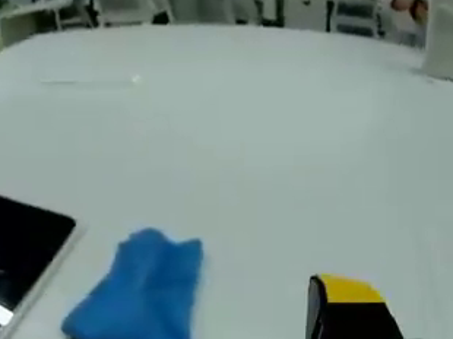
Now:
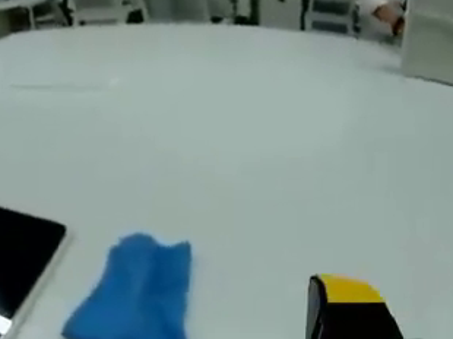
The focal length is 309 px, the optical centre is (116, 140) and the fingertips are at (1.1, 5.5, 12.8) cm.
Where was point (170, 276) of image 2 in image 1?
[176, 273]
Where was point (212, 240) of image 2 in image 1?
[224, 238]
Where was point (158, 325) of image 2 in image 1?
[162, 323]
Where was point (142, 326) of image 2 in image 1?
[145, 324]
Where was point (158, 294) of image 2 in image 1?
[162, 290]
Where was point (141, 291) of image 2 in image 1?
[145, 287]
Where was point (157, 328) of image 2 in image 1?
[160, 326]
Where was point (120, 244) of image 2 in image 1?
[129, 240]
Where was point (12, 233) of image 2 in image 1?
[22, 225]
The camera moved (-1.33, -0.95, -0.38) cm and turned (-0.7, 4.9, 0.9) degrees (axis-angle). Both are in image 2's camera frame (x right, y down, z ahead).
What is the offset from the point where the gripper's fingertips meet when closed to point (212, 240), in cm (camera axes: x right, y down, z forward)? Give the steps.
In image 1: (224, 238)
Lens distortion: too large to triangulate
Depth ≈ 27.1 cm
Right of the camera ≈ 9.1 cm
Down from the camera ≈ 9.5 cm
Offset = (right, down, depth) - fingertips = (9.1, 9.5, 27.1) - (1.1, 5.5, 12.8) = (8.0, 4.0, 14.3) cm
Between the fingers? no
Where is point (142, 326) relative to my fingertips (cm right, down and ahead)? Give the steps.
In image 1: (145, 324)
Lens distortion: large, but it mostly cancels out here
Corrected for the turn = (145, 324) rotated by (0.7, -4.9, -0.9) degrees = (121, 318)
Disparity in x = 121 - 142 = -21 px
Pixels from centre = 121 - 116 = 5 px
Depth = (focal length * move right - pixels from centre * move ahead) / disparity = (309 * (-1.33) - 5 * (-0.38)) / (-21) = (-410.97 - (-1.9)) / (-21) = -409.07 / (-21) = 19.5 cm
Right of the camera ≈ 1.9 cm
Down from the camera ≈ 13.6 cm
Offset = (right, down, depth) - fingertips = (1.9, 13.6, 19.5) - (1.1, 5.5, 12.8) = (0.8, 8.1, 6.7) cm
Between the fingers? no
